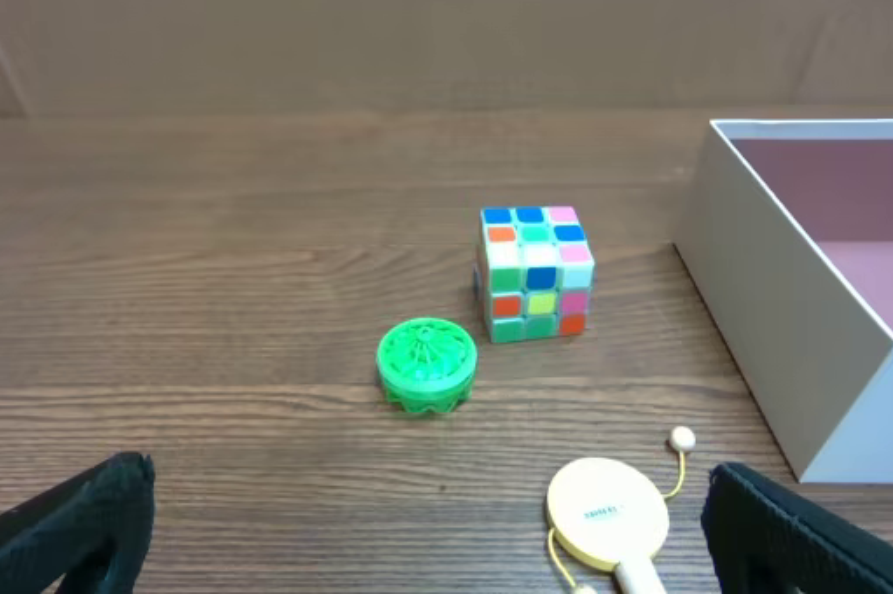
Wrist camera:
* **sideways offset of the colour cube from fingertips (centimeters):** 5.4 to the right
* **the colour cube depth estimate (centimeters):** 30.7
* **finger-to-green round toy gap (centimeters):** 20.3
